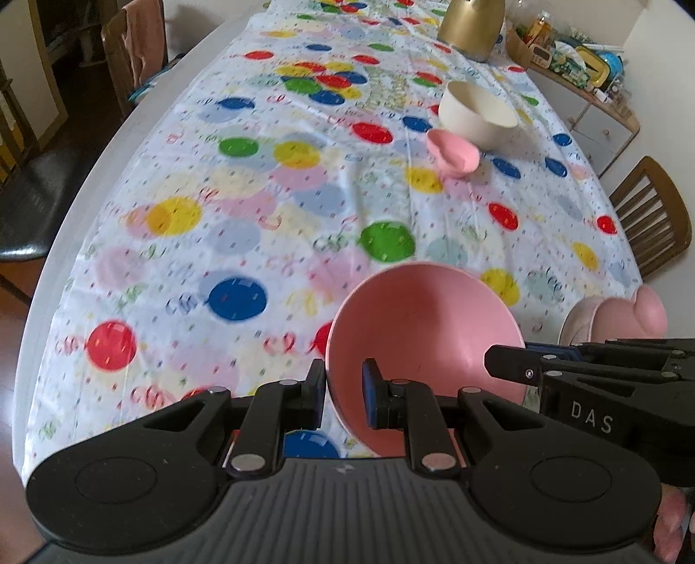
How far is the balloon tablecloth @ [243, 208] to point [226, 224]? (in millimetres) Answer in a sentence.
Measured in 3D, the distance from the balloon tablecloth @ [243, 208] to point [226, 224] is 23 mm.

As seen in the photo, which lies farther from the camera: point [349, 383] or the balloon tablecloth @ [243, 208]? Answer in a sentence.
Between point [349, 383] and the balloon tablecloth @ [243, 208], the one lying at greater depth is the balloon tablecloth @ [243, 208].

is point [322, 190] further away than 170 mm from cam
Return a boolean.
True

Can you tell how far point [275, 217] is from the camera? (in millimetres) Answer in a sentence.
From the viewpoint of this photo, point [275, 217] is 283 mm away.

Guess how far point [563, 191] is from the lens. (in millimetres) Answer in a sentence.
The camera sees point [563, 191] at a depth of 400 mm.

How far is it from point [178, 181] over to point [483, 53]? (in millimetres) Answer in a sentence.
The actual distance between point [178, 181] and point [483, 53] is close to 744 mm.

